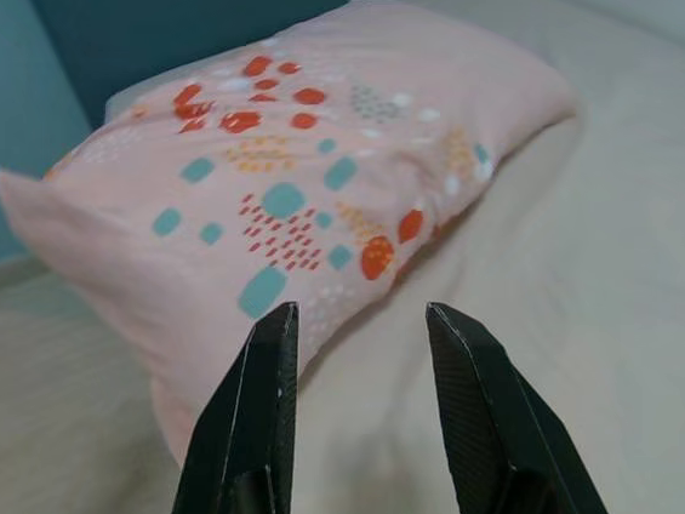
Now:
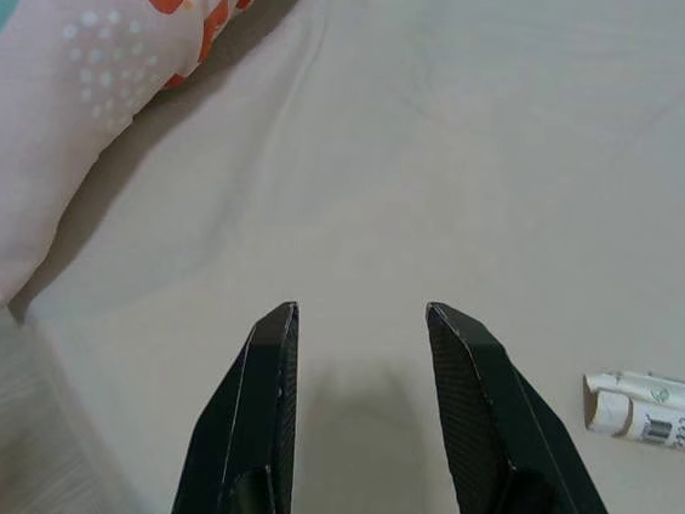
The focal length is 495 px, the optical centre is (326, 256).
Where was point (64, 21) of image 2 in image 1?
[309, 296]
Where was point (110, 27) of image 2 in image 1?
[336, 296]
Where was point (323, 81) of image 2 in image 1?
[476, 314]
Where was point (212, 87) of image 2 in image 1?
[386, 306]
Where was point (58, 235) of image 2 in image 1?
hidden
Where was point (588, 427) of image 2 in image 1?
out of view
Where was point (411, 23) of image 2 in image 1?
[555, 263]
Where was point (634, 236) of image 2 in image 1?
out of view
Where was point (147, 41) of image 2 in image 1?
[357, 300]
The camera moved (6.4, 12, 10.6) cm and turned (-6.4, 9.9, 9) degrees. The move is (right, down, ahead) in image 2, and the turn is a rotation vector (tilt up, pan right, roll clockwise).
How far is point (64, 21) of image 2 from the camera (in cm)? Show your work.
Match in image 1: (309, 296)
Lens distortion: small
With the camera's turn undone = (309, 296) rotated by (6.4, -9.9, -9) degrees = (225, 250)
Disparity in y = 250 − 21 = 229 px
Pixels from centre = 250 − 256 = -6 px
Depth = (focal length × move down − pixels from centre × move ahead) / disparity = (495 × 12 − (-6) × 10.6) / 229 = (5940 − (-63.6)) / 229 = 6003.6 / 229 = 26.2 cm
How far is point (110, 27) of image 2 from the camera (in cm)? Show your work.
Match in image 1: (336, 296)
Lens distortion: small
With the camera's turn undone = (336, 296) rotated by (6.4, -9.9, -9) degrees = (252, 246)
Disparity in y = 246 − 27 = 219 px
Pixels from centre = 246 − 256 = -10 px
Depth = (focal length × move down − pixels from centre × move ahead) / disparity = (495 × 12 − (-10) × 10.6) / 219 = (5940 − (-106)) / 219 = 6046 / 219 = 27.6 cm
